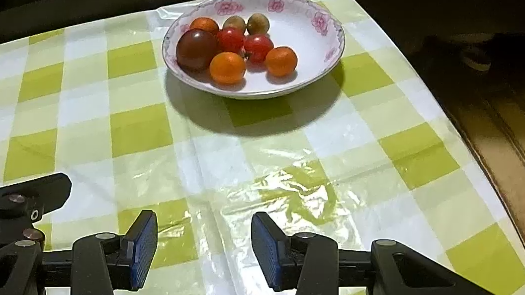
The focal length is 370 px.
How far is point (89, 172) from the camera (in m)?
0.304
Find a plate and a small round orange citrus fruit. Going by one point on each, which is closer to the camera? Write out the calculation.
Plate: pixel (303, 26), depth ≈ 38.8 cm
Small round orange citrus fruit: pixel (228, 68), depth ≈ 33.3 cm
Comparison: 33.3 < 38.8
Answer: small round orange citrus fruit
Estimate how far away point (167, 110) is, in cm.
34.6
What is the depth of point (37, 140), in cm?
33.5
